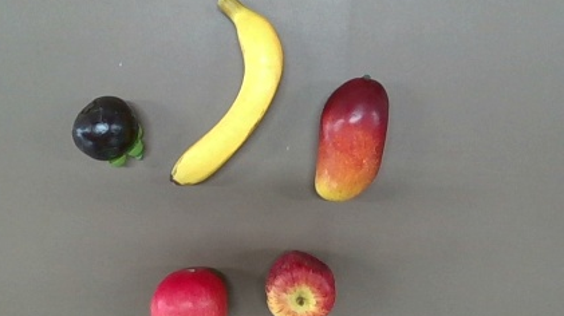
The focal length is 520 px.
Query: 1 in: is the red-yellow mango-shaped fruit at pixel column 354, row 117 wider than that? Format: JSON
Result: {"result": true}
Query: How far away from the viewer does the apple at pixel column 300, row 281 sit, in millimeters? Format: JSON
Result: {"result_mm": 489}
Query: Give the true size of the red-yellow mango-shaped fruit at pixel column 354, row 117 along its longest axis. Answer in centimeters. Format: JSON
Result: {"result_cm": 11.4}
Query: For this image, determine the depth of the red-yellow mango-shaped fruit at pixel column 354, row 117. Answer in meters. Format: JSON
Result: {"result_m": 0.469}
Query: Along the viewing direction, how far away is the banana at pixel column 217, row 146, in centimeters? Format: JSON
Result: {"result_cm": 49.9}
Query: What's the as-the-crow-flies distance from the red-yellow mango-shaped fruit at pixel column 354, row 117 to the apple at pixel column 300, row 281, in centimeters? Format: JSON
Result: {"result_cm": 16.2}
